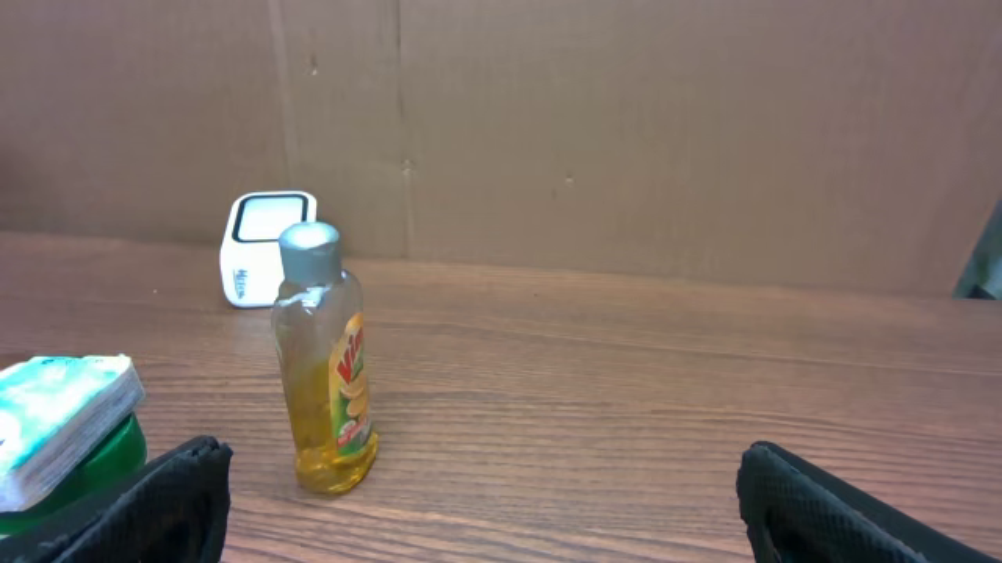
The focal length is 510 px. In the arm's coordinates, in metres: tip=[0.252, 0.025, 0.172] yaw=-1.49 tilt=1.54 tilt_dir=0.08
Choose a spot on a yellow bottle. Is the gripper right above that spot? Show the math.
Yellow bottle: at (318, 304)
Spot straight below the gripper: below the image
Error right in the image ≈ -0.093 m
Error up in the image ≈ 0.167 m
Image right, in the arm's axes = (cos(yaw), sin(yaw)) = (cos(-1.49), sin(-1.49)) = (0.081, -0.997)
Image up, in the arm's axes = (-sin(yaw), cos(yaw)) = (0.997, 0.081)
Move = error right × image right + error up × image up = -0.093 × (0.081, -0.997) + 0.167 × (0.997, 0.081) = (0.159, 0.106) m
Goal = tip + move = (0.252, 0.025) + (0.159, 0.106) = (0.411, 0.131) m
Length of the move = √(0.159² + 0.106²) = 0.191 m
Lined up (within 0.02 m)? 0.191 ≥ 0.02, so no
